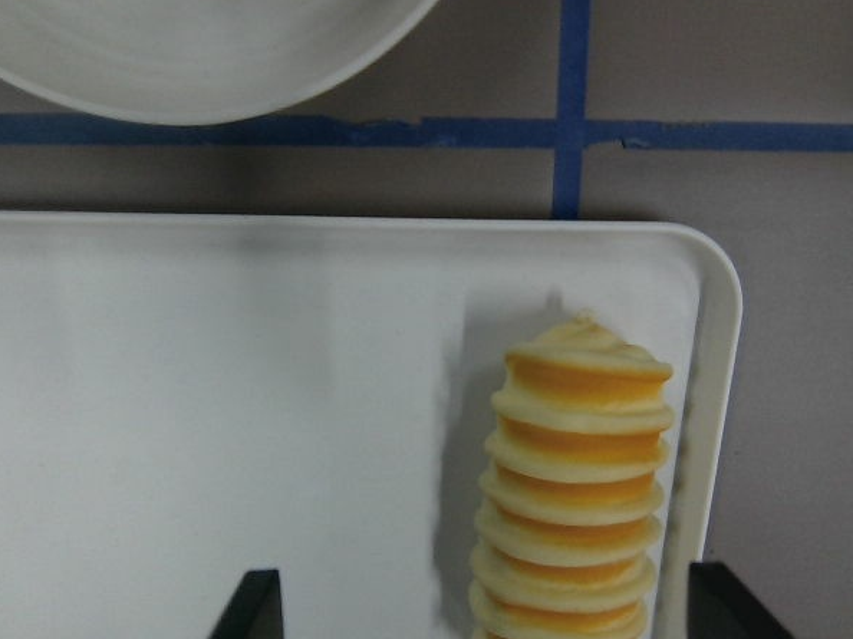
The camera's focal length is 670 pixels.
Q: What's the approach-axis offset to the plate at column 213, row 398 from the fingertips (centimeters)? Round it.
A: 9 cm
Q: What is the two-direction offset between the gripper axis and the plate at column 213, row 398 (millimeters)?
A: left 92 mm; up 27 mm
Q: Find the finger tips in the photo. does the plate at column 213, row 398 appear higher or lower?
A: higher
